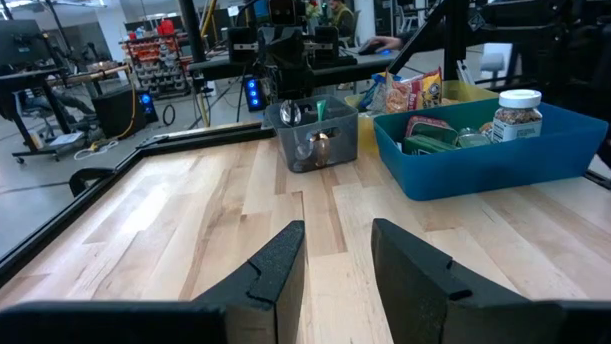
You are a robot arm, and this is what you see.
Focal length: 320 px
**Which of point (434, 313) or point (304, 310) is the shorter distance from the camera?
a) point (434, 313) b) point (304, 310)**
a

**Can you tell how far point (321, 160) is from the camera?
a) 54.3 cm b) 86.7 cm c) 138.4 cm d) 34.0 cm**
a

**which one is more distant point (36, 38) or point (466, 283)
a) point (466, 283) b) point (36, 38)**
b

**Less than 15 cm between the lens and point (362, 254)?
a) Yes b) No**
b

**How far away from the viewer does point (441, 46) sit?
a) 21.0 cm b) 39.1 cm c) 11.3 cm d) 72.7 cm**
d

**Any idea how far point (321, 160) is from point (441, 46)?
a) 91.2 cm b) 42.6 cm c) 62.3 cm**
b

